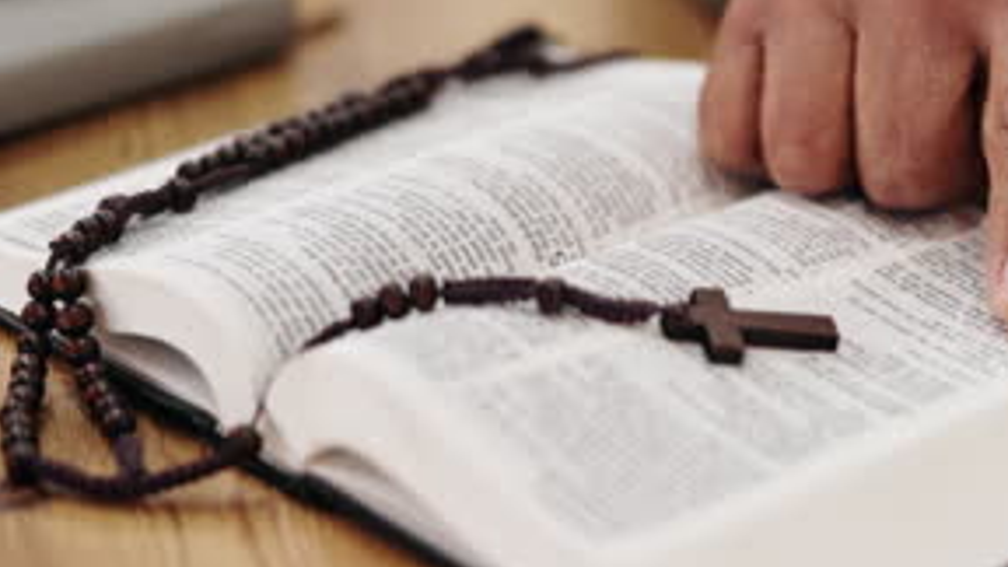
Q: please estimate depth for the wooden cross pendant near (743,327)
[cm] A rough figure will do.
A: approximately 68cm
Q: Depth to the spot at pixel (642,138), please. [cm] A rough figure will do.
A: approximately 80cm
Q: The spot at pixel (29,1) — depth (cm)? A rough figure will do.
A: approximately 91cm
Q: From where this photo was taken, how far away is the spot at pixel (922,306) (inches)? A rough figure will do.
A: approximately 28in
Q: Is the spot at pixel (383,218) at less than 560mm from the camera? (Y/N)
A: N
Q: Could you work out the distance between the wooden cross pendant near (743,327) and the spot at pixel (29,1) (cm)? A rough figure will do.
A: approximately 34cm
